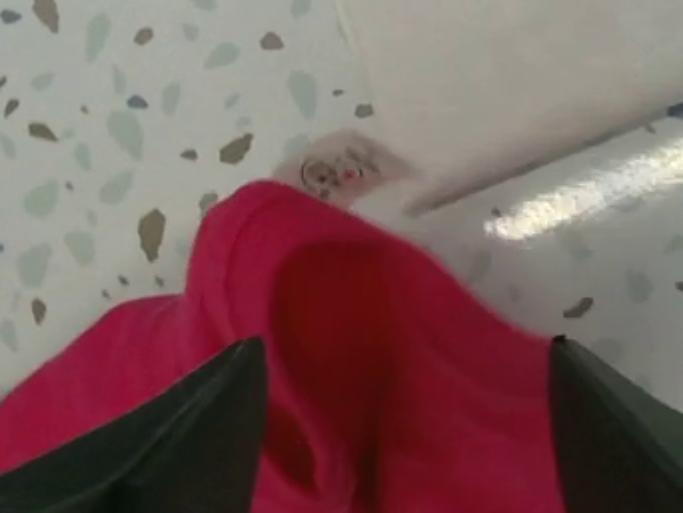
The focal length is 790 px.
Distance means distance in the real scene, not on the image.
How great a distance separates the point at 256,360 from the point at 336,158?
0.228 metres

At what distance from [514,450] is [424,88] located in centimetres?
15.1

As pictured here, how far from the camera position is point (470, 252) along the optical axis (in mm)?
340

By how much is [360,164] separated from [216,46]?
0.295ft

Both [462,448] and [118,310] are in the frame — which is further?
[118,310]

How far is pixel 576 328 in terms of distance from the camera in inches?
12.86

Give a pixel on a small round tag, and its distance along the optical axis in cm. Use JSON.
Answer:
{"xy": [338, 176], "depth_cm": 35.7}

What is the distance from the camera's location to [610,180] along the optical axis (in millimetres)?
322

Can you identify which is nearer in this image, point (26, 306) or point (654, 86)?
point (654, 86)

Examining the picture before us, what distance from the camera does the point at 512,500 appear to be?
309 mm

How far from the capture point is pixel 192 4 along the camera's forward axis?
0.378 m

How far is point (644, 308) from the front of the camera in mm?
318

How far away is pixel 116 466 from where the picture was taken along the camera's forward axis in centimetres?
8.7

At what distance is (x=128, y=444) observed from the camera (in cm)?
9.4

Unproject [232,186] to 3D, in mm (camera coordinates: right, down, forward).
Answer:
(-50, -32, 373)

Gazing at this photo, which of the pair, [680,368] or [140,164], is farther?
[140,164]

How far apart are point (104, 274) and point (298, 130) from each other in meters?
0.120

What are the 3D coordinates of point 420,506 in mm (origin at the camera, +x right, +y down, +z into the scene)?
(33, 103, 321)
